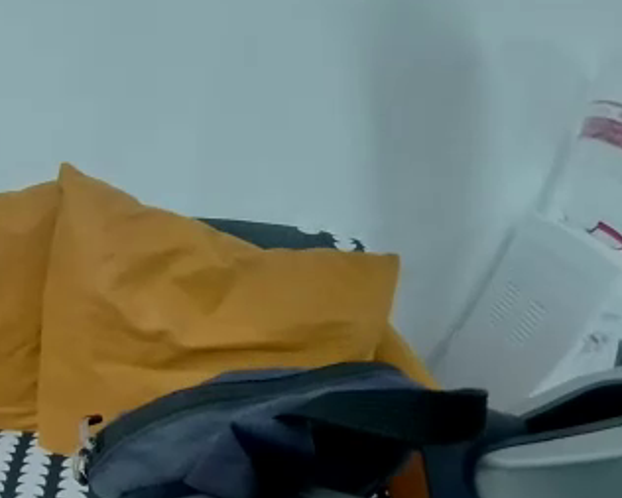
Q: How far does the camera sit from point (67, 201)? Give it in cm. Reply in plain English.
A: The distance from the camera to point (67, 201) is 27 centimetres.
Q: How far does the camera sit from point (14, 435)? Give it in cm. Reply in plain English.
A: The distance from the camera to point (14, 435) is 24 centimetres.
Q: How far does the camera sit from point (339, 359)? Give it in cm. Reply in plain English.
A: The distance from the camera to point (339, 359) is 40 centimetres.
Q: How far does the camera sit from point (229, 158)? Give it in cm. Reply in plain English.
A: The distance from the camera to point (229, 158) is 50 centimetres.
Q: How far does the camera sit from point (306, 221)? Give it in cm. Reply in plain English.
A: The distance from the camera to point (306, 221) is 58 centimetres.
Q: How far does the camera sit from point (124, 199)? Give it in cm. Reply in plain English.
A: The distance from the camera to point (124, 199) is 32 centimetres.
